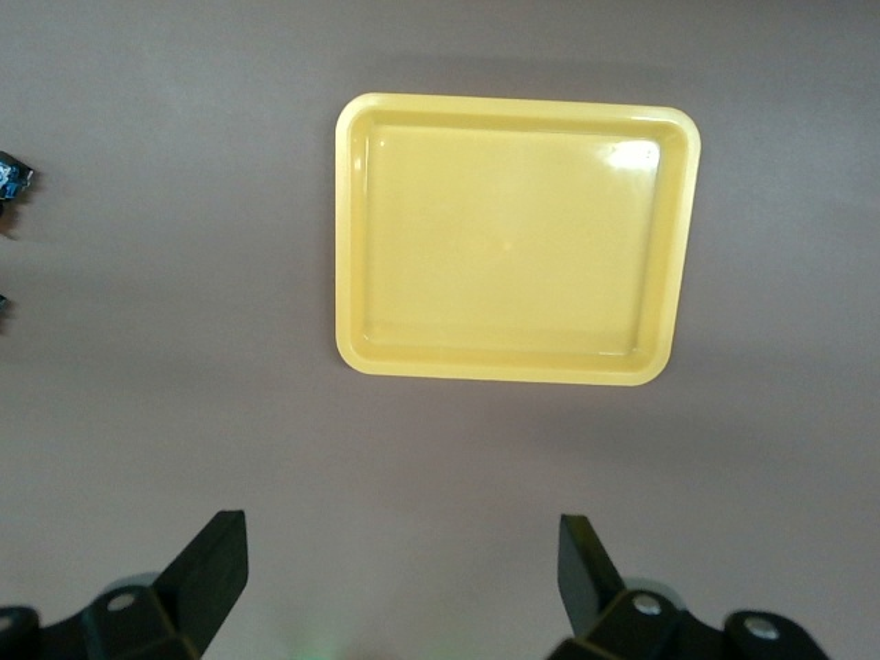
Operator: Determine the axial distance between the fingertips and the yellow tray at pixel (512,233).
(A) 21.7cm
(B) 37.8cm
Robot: (B)
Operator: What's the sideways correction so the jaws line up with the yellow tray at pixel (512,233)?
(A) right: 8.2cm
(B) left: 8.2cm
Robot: (A)
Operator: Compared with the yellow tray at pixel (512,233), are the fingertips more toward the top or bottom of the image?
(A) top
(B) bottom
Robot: (B)
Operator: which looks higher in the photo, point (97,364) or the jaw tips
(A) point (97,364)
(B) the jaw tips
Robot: (A)
